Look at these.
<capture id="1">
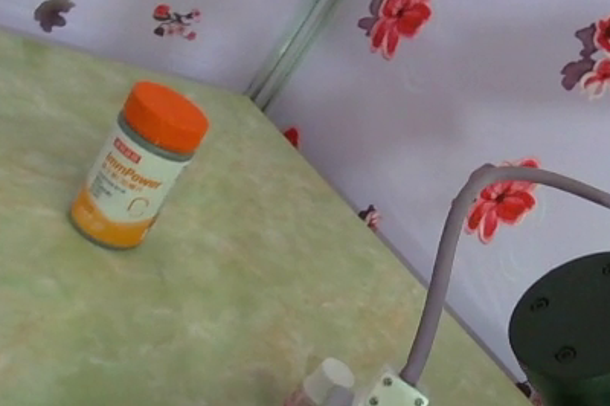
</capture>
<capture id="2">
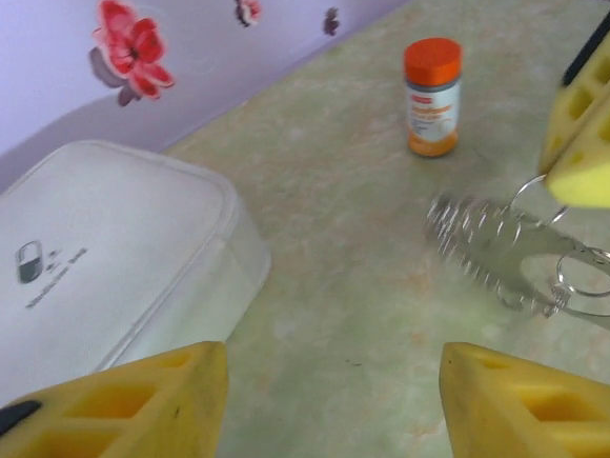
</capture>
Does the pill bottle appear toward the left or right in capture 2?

right

